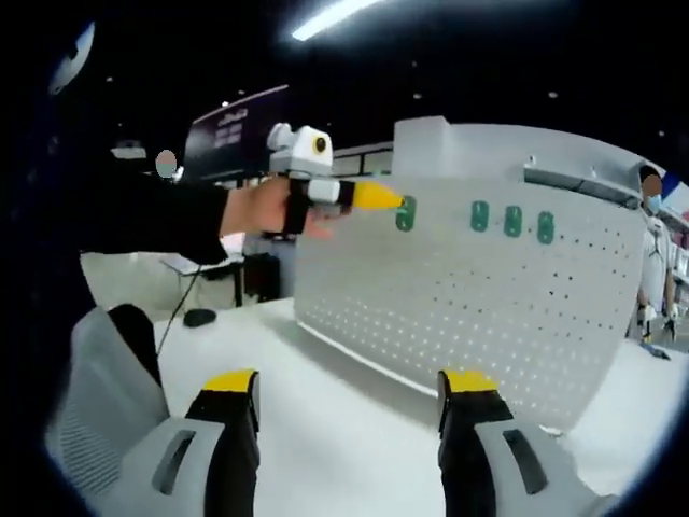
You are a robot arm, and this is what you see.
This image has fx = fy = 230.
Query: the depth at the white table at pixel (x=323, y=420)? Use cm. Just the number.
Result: 28.1
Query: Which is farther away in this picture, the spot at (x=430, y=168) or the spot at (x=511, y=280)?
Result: spot at (x=430, y=168)
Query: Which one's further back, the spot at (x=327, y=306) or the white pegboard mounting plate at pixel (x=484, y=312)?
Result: spot at (x=327, y=306)
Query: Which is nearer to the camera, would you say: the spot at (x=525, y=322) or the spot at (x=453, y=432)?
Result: spot at (x=453, y=432)
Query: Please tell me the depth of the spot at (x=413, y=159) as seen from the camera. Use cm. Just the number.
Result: 259.3
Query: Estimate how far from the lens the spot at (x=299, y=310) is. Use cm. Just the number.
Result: 58.5
